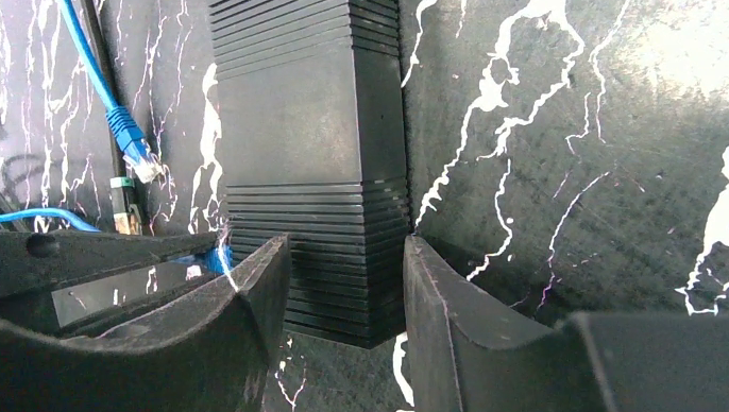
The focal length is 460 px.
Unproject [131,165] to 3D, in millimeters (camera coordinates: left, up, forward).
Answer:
(126, 22, 248)

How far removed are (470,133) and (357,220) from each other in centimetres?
4.3

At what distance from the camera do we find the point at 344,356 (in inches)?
7.19

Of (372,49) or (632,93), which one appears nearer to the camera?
(632,93)

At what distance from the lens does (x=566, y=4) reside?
0.387ft

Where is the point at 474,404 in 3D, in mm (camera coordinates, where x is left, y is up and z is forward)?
(-13, -24, 55)

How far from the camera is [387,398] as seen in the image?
172 millimetres

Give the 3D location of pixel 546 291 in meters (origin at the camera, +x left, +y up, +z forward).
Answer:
(-0.052, -0.024, 0.131)

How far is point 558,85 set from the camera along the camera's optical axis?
0.400ft

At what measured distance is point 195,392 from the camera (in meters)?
0.066

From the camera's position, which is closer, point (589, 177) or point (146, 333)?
point (146, 333)

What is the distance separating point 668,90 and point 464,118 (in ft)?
0.174

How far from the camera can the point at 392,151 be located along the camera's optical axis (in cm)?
14.6

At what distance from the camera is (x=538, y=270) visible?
0.431 ft

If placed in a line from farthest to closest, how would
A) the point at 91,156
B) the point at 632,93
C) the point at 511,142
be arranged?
the point at 91,156, the point at 511,142, the point at 632,93

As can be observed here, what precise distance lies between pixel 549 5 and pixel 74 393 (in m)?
0.130

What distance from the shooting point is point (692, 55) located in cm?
10.3

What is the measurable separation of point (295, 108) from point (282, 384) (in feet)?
0.421

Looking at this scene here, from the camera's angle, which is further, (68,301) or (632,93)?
(68,301)

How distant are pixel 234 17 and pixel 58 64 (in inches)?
9.38

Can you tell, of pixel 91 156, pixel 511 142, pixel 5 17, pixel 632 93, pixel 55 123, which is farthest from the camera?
pixel 5 17

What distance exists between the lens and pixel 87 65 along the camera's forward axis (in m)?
0.250

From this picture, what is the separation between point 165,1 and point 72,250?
141mm
